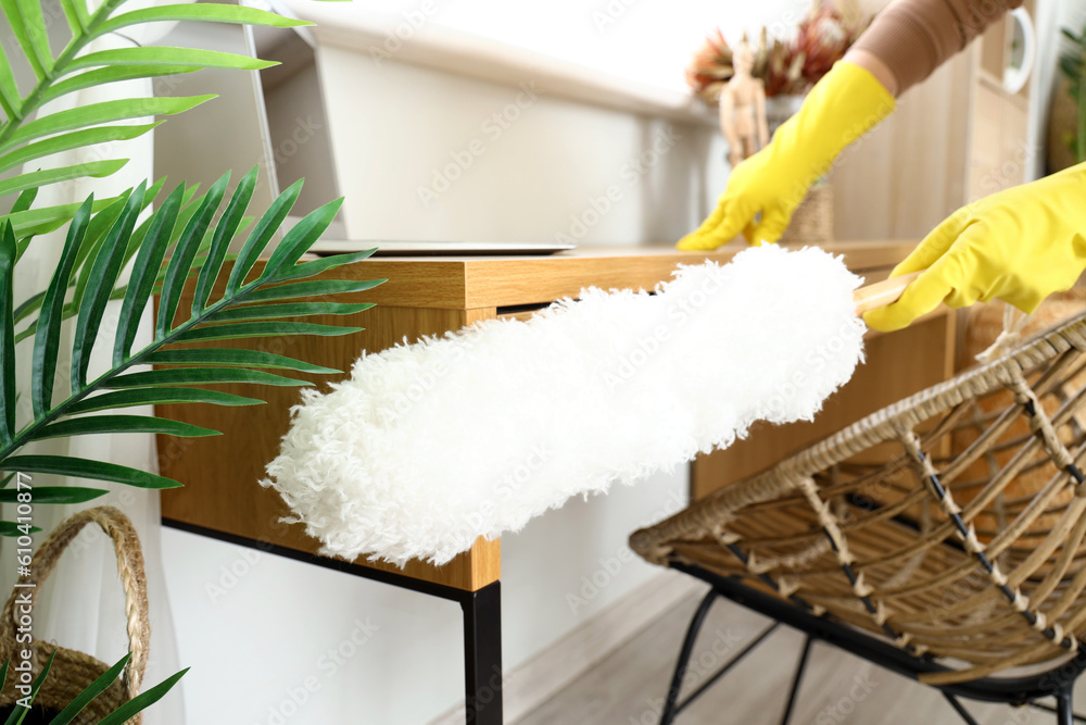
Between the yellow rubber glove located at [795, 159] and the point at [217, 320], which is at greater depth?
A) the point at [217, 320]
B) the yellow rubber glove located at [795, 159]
B) the yellow rubber glove located at [795, 159]
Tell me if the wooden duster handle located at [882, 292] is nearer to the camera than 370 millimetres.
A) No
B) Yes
A) No
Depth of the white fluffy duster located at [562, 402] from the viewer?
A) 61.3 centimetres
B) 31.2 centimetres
A) 61.3 centimetres
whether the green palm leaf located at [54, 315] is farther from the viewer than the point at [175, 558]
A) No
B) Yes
A) No
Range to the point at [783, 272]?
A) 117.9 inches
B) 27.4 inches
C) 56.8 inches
B) 27.4 inches
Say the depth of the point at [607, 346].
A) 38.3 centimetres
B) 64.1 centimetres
B) 64.1 centimetres
